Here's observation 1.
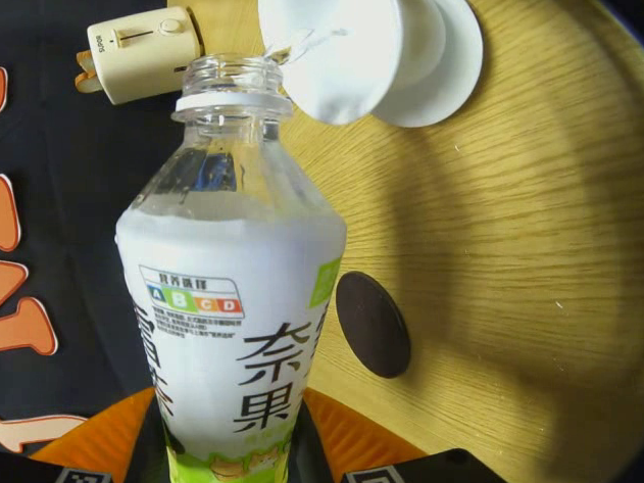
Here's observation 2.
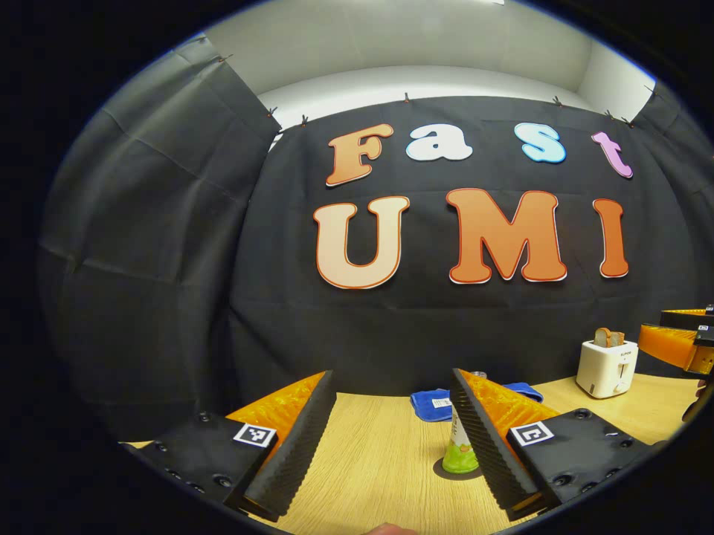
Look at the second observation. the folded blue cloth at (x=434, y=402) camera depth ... 49.5 centimetres.
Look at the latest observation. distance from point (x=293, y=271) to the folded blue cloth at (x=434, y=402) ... 59.4 centimetres.
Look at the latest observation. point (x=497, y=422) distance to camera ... 6.9 centimetres.
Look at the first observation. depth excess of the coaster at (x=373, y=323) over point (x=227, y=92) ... 18.3 centimetres.
